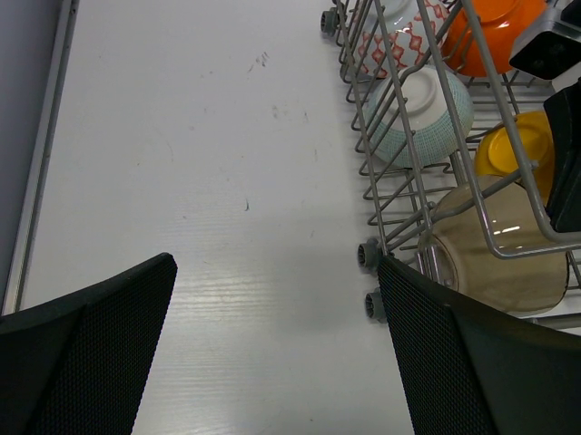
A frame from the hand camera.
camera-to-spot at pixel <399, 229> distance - 29.4 centimetres.
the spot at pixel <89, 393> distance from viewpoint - 8.8 centimetres.
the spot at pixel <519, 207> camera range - 23.5 centimetres.
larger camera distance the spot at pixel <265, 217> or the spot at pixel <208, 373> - The spot at pixel <265, 217>.
